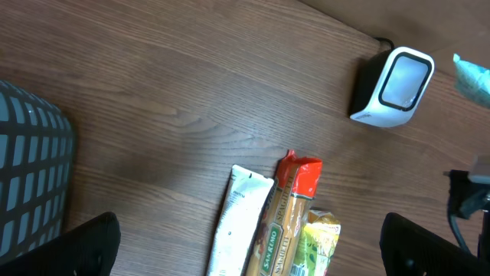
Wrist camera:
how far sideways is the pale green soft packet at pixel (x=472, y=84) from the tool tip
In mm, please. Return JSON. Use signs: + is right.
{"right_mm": 258}
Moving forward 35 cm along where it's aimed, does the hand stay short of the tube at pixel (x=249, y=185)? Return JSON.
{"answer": false}
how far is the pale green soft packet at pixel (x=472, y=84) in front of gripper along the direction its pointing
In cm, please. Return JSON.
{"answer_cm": 21.0}
